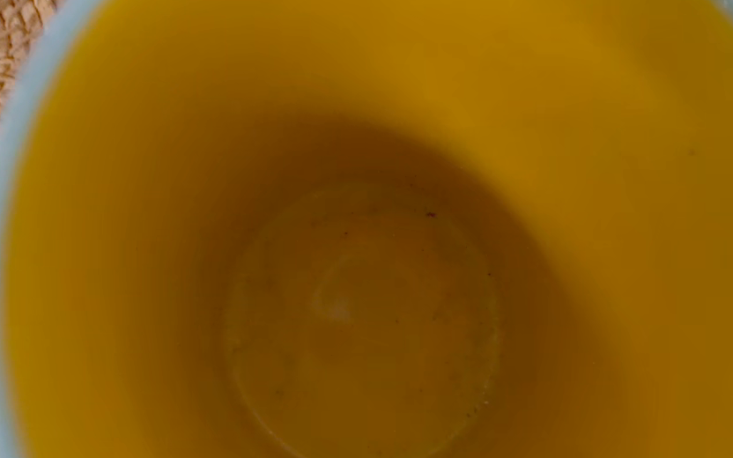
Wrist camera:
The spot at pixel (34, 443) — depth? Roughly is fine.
The camera sees the spot at pixel (34, 443) at a depth of 5 cm.
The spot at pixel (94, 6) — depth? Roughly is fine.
The camera sees the spot at pixel (94, 6) at a depth of 6 cm.
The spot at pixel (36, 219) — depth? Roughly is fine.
The camera sees the spot at pixel (36, 219) at a depth of 6 cm.
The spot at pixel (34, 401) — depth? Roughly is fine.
The camera sees the spot at pixel (34, 401) at a depth of 5 cm.
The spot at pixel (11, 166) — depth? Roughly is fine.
The camera sees the spot at pixel (11, 166) at a depth of 5 cm.
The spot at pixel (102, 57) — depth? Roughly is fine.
The camera sees the spot at pixel (102, 57) at a depth of 6 cm.
